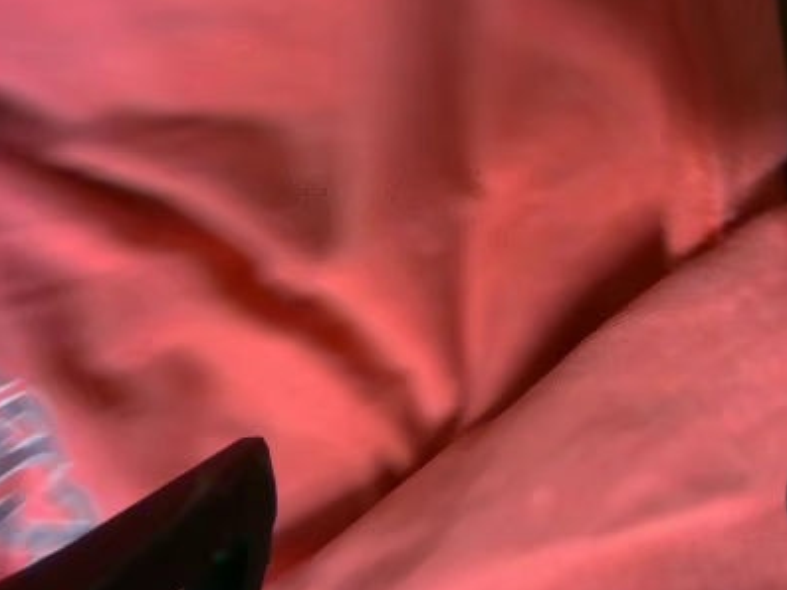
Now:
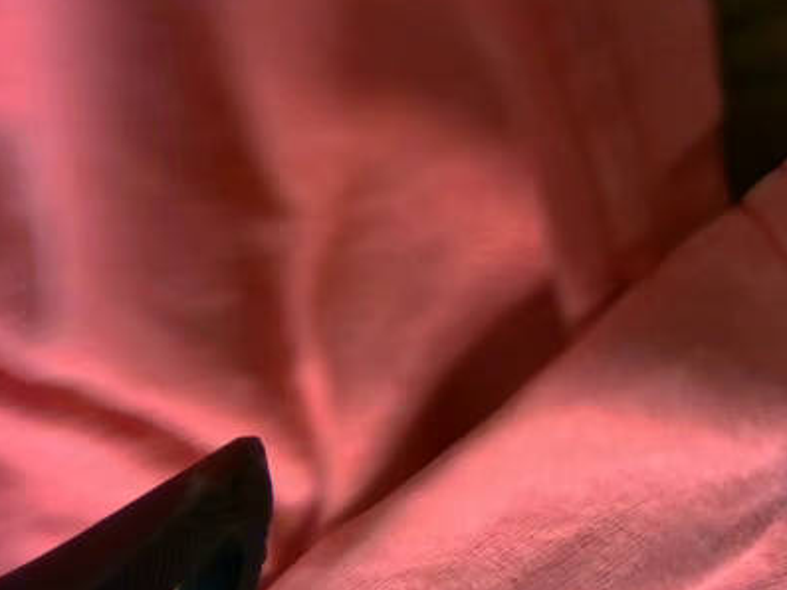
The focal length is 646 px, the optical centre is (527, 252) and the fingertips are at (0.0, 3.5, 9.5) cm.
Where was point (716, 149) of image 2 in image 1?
[781, 172]
